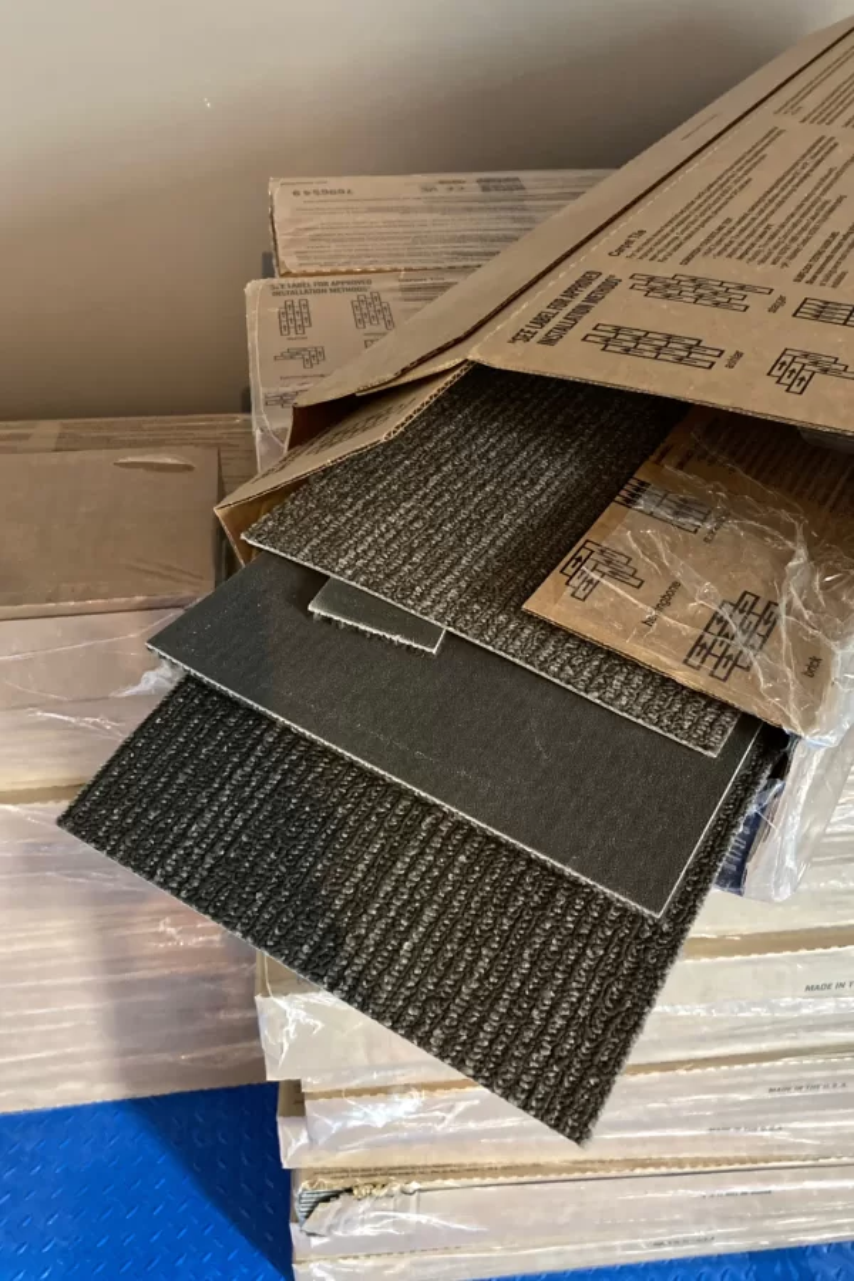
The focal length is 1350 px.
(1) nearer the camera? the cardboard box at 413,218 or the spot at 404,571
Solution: The spot at 404,571 is the nearer one.
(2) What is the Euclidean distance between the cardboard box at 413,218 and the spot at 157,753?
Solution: ~85.4 cm
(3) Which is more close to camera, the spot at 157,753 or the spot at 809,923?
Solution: The spot at 157,753 is the nearer one.
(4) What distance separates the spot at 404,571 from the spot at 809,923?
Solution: They're about 55.7 cm apart.
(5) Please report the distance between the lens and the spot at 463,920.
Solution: The camera is 93.5 cm from the spot at 463,920.
